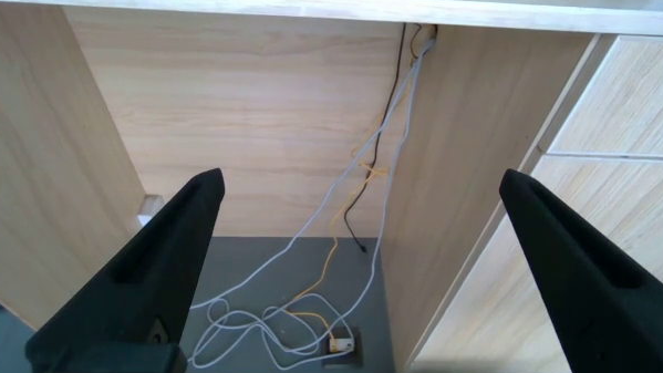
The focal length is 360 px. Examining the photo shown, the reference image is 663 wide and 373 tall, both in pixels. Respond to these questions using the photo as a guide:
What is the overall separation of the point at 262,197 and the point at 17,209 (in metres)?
0.57

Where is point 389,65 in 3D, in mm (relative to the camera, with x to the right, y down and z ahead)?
(128, -264, 828)

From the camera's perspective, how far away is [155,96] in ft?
2.90

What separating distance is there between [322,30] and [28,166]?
1.962ft

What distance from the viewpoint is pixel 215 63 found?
830 mm

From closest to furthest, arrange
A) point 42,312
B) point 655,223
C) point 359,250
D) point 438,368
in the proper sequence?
1. point 655,223
2. point 42,312
3. point 438,368
4. point 359,250

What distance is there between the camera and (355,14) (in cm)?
27.8

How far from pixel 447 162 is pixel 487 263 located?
19.5 centimetres

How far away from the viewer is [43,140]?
2.310 ft

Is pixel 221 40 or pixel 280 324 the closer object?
pixel 221 40

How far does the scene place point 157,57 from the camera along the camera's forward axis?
820 millimetres

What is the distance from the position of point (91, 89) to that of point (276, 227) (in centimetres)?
61.9

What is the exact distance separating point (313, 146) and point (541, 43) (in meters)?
0.65

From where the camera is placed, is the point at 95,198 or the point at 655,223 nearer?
the point at 655,223

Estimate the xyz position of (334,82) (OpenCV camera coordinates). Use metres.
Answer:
(0.008, -0.235, 0.858)

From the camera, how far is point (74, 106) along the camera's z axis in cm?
78.8

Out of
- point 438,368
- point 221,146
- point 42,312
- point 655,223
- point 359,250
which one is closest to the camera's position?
point 655,223

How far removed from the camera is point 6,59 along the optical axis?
63.1cm

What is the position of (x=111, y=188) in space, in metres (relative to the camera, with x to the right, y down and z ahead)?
(-0.533, 0.007, 0.915)

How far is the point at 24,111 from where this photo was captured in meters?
0.66

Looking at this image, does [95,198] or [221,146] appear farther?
[221,146]

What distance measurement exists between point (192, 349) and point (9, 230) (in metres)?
0.55

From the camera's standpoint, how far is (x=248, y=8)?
27.4 cm
